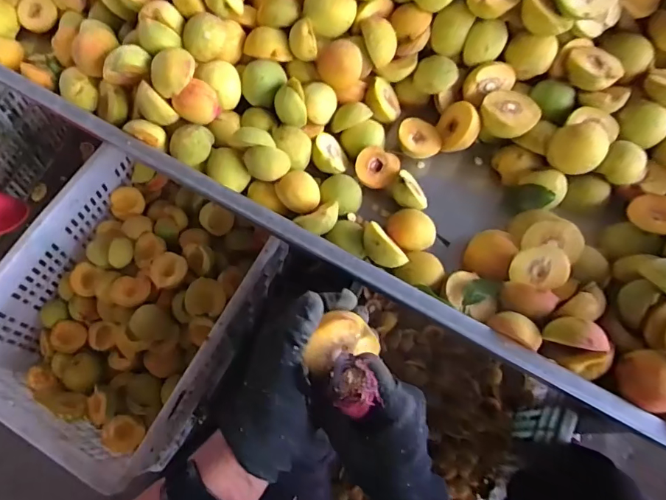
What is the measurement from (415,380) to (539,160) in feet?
1.25

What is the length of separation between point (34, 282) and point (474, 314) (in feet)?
2.25

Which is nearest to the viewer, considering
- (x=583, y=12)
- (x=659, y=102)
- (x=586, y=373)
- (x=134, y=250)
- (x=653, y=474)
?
(x=586, y=373)

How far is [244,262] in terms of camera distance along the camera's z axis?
77.4 centimetres

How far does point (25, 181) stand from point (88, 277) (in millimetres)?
365

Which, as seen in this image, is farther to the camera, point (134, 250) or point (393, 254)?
point (134, 250)

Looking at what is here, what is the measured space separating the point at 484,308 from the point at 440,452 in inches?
12.19

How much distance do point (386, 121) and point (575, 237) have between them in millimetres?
267

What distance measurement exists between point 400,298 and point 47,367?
0.63 meters

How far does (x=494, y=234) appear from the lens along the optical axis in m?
0.58

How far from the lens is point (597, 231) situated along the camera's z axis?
64.0 cm

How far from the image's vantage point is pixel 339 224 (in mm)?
561

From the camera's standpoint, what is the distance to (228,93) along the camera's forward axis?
57.1 centimetres

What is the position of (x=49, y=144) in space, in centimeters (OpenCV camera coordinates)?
(-65.3, -24.4, 94.1)

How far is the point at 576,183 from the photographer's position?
25.15 inches

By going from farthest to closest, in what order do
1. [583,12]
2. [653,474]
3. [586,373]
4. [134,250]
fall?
[653,474], [134,250], [583,12], [586,373]

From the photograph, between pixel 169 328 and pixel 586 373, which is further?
pixel 169 328

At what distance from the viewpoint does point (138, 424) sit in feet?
2.41

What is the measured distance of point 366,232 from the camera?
0.54m

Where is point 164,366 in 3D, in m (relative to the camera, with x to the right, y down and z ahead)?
(-0.294, 0.204, 0.740)

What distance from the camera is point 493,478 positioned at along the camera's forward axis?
708 millimetres

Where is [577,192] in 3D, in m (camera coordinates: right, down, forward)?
(0.313, -0.076, 0.643)
